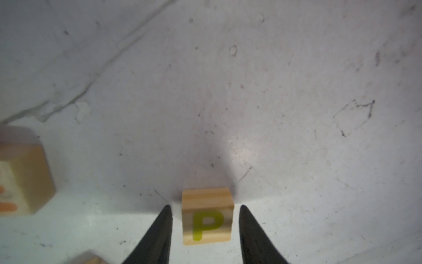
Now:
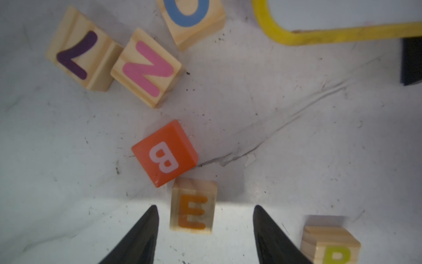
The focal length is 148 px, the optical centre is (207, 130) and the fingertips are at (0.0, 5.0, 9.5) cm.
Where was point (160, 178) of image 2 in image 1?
out of view
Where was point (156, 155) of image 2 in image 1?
out of view
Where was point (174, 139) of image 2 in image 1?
out of view
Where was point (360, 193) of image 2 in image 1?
[244, 147]
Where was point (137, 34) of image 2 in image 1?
out of view
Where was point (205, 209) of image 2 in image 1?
[3, 184]
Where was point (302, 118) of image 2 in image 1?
[144, 41]
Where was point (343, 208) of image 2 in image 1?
[226, 166]
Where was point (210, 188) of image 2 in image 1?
[11, 156]
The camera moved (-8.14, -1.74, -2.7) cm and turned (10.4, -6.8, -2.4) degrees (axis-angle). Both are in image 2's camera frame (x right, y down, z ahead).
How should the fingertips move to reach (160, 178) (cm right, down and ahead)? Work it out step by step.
Match in image 1: out of view, so can't triangulate
Depth by eye ~ 9.3 cm
Right of the camera ~ -2.9 cm
Down from the camera ~ 2.8 cm
Offset = (right, down, depth) - fingertips = (-2.9, 2.8, 9.3) - (0.0, 5.0, 9.5) = (-2.9, -2.2, -0.2) cm
If I closed now, would that point be between the fingertips? no
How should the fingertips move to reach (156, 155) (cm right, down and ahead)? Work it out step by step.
Match in image 1: out of view, so can't triangulate
Depth by eye ~ 9.0 cm
Right of the camera = (x - centre x) * depth / focal length = (156 - 207) * 9.0 / 148 = -3.1 cm
Down from the camera = (y - centre y) * depth / focal length = (155 - 130) * 9.0 / 148 = 1.5 cm
Offset = (right, down, depth) - fingertips = (-3.1, 1.5, 9.0) - (0.0, 5.0, 9.5) = (-3.1, -3.5, -0.5) cm
If I closed now, would that point be between the fingertips? no
